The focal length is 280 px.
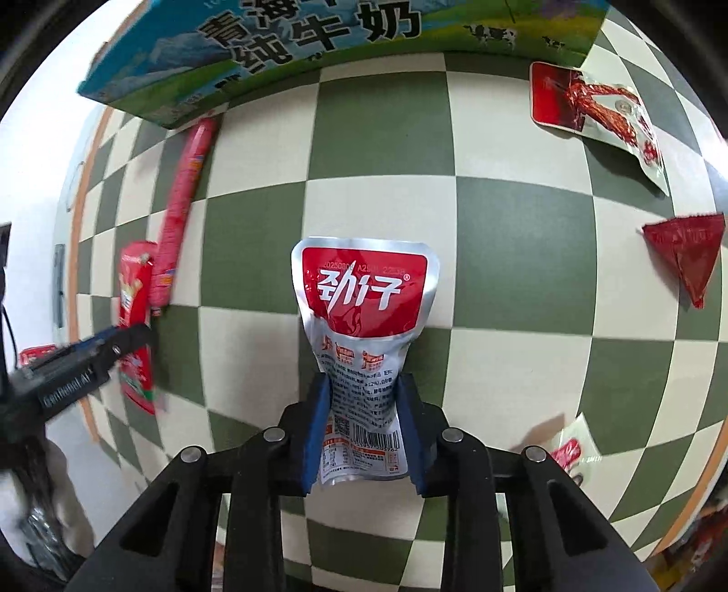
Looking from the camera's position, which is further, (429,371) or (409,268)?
(429,371)

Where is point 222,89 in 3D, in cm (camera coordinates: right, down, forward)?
(-10.2, -15.5, 13.6)

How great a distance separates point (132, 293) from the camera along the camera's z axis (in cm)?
15.3

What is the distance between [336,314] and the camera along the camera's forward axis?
0.104m

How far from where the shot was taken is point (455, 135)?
113 millimetres

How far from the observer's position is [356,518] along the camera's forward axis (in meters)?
0.143

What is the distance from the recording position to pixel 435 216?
0.117 meters

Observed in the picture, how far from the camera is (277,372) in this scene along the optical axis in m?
0.144

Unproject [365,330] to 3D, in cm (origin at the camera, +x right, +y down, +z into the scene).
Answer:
(0.0, 0.9, 10.1)

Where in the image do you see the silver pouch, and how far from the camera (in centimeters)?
[365, 346], 10.2 centimeters

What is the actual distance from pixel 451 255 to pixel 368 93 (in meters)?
0.102

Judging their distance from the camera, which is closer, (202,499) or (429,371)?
(202,499)

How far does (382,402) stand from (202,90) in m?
0.234

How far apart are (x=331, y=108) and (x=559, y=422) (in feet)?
0.669

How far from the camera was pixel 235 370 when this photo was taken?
5.99 inches

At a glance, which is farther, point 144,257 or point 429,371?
point 144,257

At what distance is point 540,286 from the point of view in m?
0.106

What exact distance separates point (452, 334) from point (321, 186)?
0.312 ft
